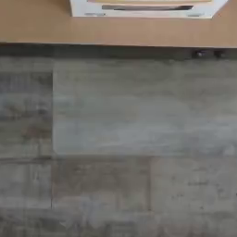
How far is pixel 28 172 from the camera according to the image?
0.545 meters

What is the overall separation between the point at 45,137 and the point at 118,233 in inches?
4.68

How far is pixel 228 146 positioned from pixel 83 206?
15.3 cm

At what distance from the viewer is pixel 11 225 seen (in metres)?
0.542

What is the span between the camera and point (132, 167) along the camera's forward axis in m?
0.551

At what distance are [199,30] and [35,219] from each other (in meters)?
0.237

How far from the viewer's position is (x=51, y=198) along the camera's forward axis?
1.789 ft

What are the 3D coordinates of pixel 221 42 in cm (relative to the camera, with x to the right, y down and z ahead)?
(8.8, -6.5, 49.0)

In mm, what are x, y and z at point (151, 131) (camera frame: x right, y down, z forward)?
(32, 12, 553)

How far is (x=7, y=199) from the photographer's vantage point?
54.3 centimetres

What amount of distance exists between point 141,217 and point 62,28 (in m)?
0.201

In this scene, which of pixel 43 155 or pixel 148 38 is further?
pixel 43 155

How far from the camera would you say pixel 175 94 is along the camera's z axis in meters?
0.556

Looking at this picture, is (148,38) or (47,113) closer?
(148,38)

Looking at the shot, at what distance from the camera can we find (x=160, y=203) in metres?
0.550

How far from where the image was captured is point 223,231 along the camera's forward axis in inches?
21.68

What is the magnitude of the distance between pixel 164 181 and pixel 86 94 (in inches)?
4.52

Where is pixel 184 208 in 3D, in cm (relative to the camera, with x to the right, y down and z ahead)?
(6.4, 8.8, 55.1)

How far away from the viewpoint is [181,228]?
21.64 inches

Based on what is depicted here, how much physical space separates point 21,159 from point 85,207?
7.9 centimetres

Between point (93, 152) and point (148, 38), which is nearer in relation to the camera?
point (148, 38)
